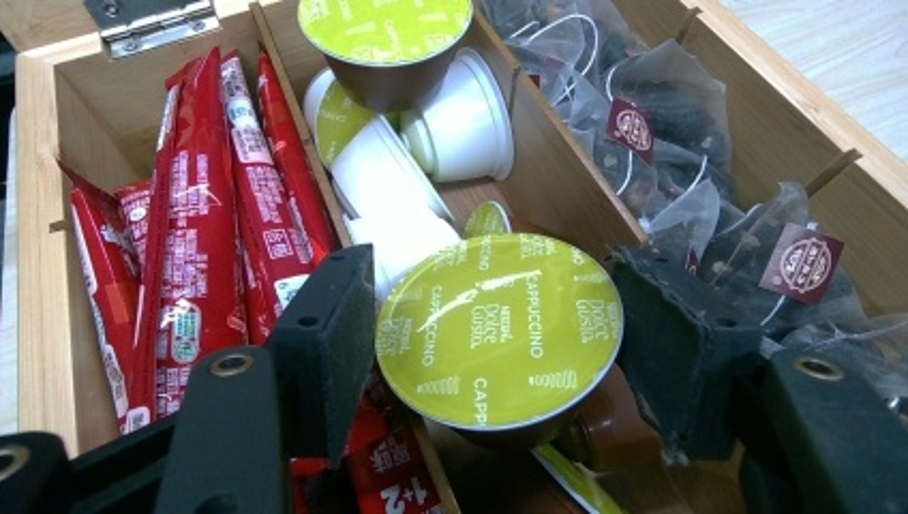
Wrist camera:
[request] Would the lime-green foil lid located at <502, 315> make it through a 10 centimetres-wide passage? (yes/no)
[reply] Yes
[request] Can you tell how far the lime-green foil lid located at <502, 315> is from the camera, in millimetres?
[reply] 91 millimetres
